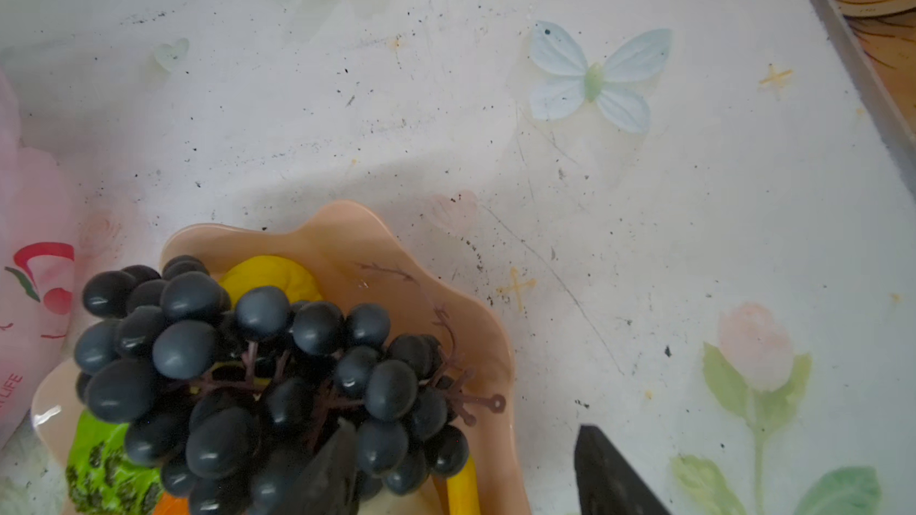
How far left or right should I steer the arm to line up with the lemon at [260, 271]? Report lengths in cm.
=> That's 10.9 centimeters to the left.
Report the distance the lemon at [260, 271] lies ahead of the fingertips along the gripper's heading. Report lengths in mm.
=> 99 millimeters along the approach axis.
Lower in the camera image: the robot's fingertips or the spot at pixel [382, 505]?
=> In the camera image, the spot at pixel [382, 505] appears lower than the robot's fingertips.
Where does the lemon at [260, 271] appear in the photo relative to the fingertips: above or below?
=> The lemon at [260, 271] appears above the fingertips in the photo.
